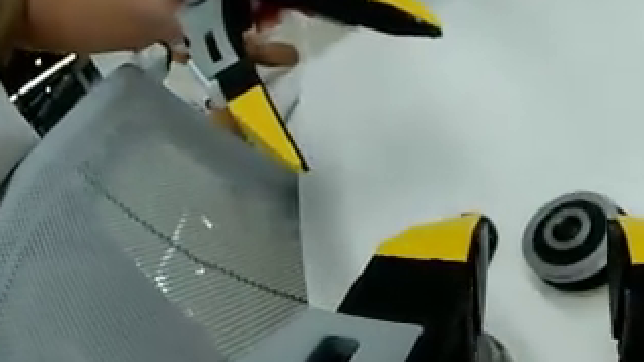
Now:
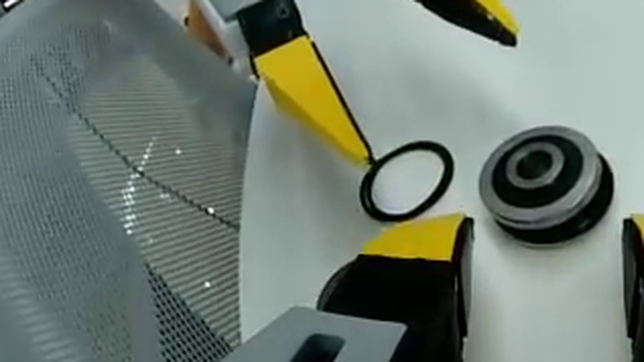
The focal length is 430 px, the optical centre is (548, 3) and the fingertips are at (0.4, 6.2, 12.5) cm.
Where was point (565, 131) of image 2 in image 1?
[590, 195]
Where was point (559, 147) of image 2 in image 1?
[586, 211]
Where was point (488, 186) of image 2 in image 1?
[530, 248]
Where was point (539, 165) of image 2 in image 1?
[571, 228]
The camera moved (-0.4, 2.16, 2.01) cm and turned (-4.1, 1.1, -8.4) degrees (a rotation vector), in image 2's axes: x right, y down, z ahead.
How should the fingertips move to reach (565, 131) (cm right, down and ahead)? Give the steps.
In image 1: (590, 195)
Lens distortion: too large to triangulate
Depth by eye: about 14.8 cm
Right of the camera = (x - centre x) * depth / focal length = (565 - 548) * 14.8 / 430 = 0.6 cm
Down from the camera = (y - centre y) * depth / focal length = (131 - 3) * 14.8 / 430 = 4.4 cm
Offset = (right, down, depth) - fingertips = (0.6, 4.4, 14.8) - (0.4, 6.2, 12.5) = (0.2, -1.8, 2.3) cm
Is that point where the fingertips would close? no
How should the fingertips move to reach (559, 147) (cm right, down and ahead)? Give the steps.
In image 1: (586, 211)
Lens distortion: too large to triangulate
Depth by eye: about 14.2 cm
Right of the camera: about 0.4 cm
Down from the camera: about 5.0 cm
Offset = (right, down, depth) - fingertips = (0.4, 5.0, 14.2) - (0.4, 6.2, 12.5) = (0.0, -1.2, 1.7) cm
Is that point where the fingertips would close? no
